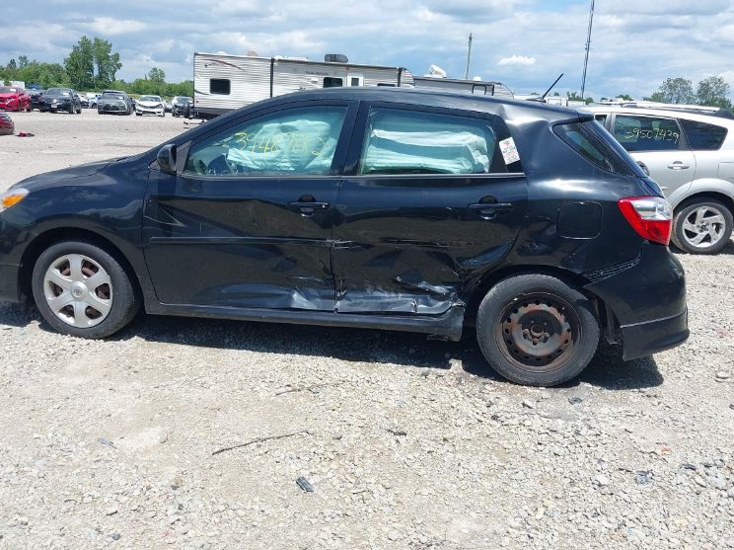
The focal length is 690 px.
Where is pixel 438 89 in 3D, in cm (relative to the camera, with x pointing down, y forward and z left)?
(-132, 491, -51)

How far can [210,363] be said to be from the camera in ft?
15.1

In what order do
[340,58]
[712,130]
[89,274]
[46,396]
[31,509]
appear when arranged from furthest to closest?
1. [340,58]
2. [712,130]
3. [89,274]
4. [46,396]
5. [31,509]

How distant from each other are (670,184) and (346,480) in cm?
704

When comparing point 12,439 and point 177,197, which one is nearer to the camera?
point 12,439

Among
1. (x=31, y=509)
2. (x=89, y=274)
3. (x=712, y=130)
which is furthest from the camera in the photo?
(x=712, y=130)

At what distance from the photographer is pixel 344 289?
4.53m

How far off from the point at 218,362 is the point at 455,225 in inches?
71.4

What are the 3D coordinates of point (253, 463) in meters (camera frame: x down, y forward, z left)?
(0.95, 3.47, 0.57)

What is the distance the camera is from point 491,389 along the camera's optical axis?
175 inches

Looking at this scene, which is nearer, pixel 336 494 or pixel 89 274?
pixel 336 494

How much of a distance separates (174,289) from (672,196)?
6.73 meters

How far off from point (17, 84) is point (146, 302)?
73814 millimetres

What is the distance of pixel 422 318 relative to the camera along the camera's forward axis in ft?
14.7

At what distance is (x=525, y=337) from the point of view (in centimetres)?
445

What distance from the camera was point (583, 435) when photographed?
12.8 ft

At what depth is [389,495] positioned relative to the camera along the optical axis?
10.8ft

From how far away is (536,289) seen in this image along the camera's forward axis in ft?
14.2

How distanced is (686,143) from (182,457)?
778 cm

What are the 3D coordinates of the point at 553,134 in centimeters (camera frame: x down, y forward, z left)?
(-89, 437, -118)

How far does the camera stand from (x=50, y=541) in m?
2.83

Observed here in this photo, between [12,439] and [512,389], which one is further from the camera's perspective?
[512,389]

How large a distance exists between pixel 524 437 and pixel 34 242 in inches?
140
